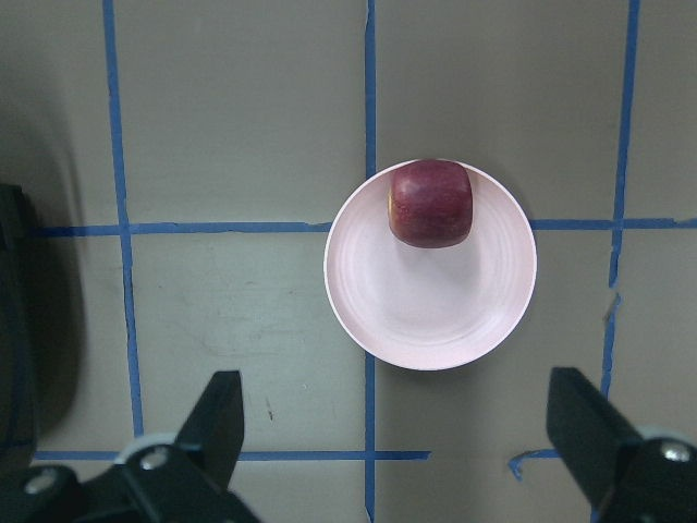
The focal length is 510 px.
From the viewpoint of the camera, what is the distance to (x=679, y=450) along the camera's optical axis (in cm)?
9.9

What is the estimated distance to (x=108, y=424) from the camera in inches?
20.68

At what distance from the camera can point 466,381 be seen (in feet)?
1.699

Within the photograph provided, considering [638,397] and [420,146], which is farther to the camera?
[638,397]

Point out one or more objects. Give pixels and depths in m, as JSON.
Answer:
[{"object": "apple", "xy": [432, 203], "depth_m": 0.412}, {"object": "plate", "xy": [430, 300], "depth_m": 0.499}]

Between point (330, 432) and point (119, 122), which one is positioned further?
point (330, 432)

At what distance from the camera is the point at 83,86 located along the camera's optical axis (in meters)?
0.475

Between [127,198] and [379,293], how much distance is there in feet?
0.852

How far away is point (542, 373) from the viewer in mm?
516

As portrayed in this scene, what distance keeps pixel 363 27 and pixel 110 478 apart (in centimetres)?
45.1

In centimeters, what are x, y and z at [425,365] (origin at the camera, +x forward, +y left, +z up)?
(48.8, -6.5, -10.2)

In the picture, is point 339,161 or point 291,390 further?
point 291,390

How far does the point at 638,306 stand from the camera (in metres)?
0.506

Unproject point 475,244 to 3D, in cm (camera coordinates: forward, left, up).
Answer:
(49.1, -11.4, 1.4)

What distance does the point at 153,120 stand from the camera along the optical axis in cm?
48.0

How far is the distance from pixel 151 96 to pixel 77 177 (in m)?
0.106

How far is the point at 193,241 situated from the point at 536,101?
353 mm

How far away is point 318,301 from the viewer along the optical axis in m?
0.506
